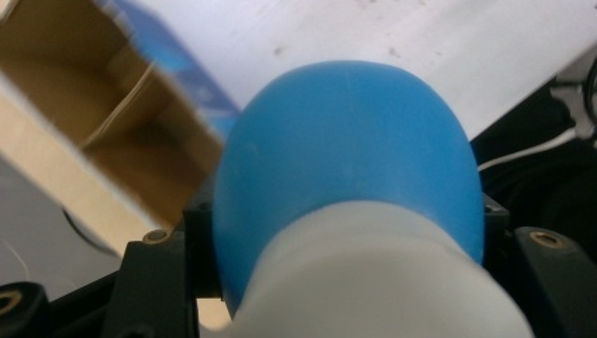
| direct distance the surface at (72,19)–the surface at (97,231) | 31.5cm |
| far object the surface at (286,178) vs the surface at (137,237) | The surface at (137,237) |
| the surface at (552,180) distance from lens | 46.0cm |
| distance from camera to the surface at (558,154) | 47.1cm |
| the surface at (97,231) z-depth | 46.8cm |
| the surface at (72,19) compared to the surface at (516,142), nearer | The surface at (72,19) |
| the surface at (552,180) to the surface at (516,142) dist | 7.5cm |
